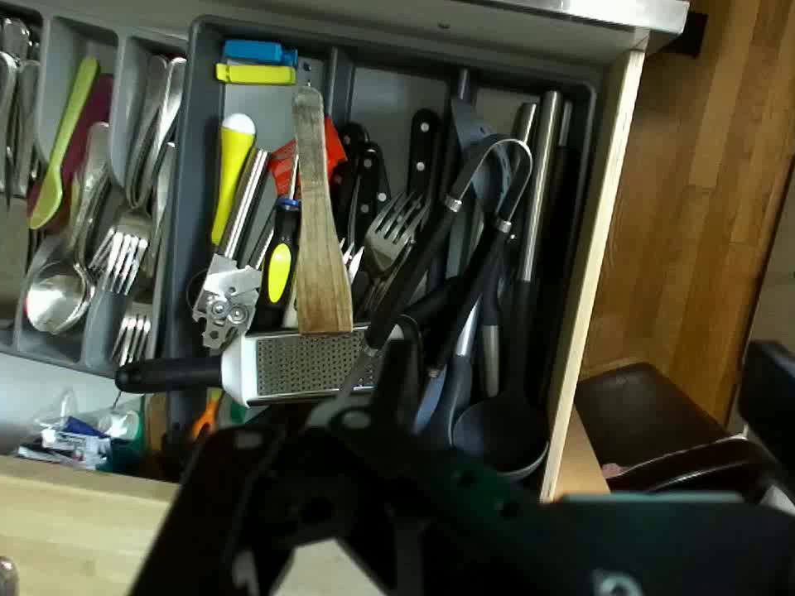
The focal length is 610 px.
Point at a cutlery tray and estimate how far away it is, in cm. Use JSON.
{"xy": [193, 165], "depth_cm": 52.2}
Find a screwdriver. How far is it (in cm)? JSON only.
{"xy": [279, 256], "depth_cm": 51.3}
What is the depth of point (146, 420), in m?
0.588
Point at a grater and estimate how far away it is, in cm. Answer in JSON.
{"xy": [301, 363], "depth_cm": 53.6}
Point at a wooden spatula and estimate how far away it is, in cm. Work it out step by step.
Pixel: (320, 215)
Edges: (305, 87), (326, 333)
Apparent size = sqrt((326 - 305)^2 + (333 - 87)^2) = 247 px
Physical size: about 20.6 cm
Depth = focal length * physical size / apparent size = 610 * 20.6 / 247 = 50.9 cm
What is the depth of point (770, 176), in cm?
122.5
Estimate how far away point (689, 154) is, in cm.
121.9
